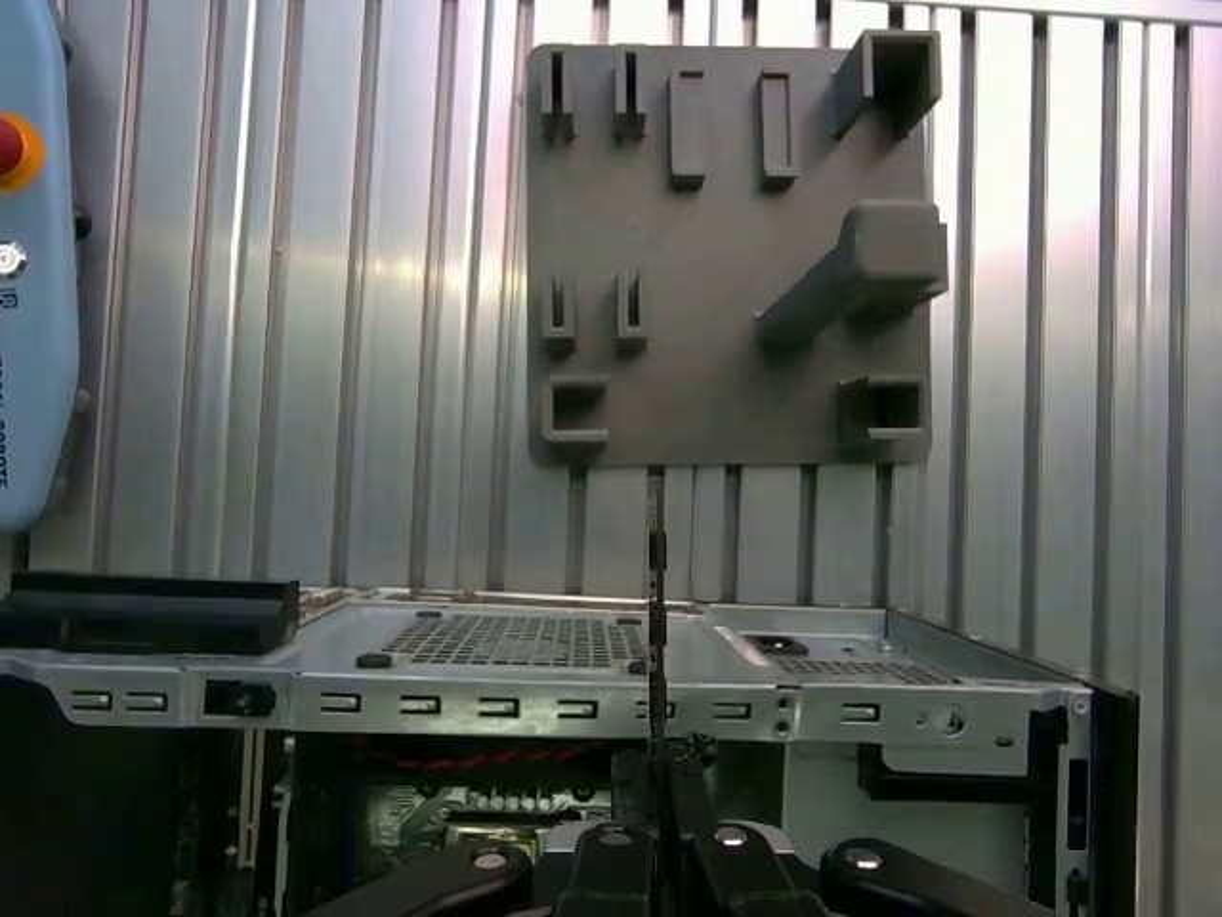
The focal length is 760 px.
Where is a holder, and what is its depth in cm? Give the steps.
Position in the image: (724, 289)
Edges: (734, 48), (740, 463)
Span in the image = sqrt((740 - 734)^2 + (463 - 48)^2) = 415 px
Actual span: about 21.6 cm
Distance = focal length * actual span / span in the image = 760 * 21.6 / 415 = 39.6 cm
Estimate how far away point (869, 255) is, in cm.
24.7
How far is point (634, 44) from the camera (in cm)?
39.1
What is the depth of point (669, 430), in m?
0.384
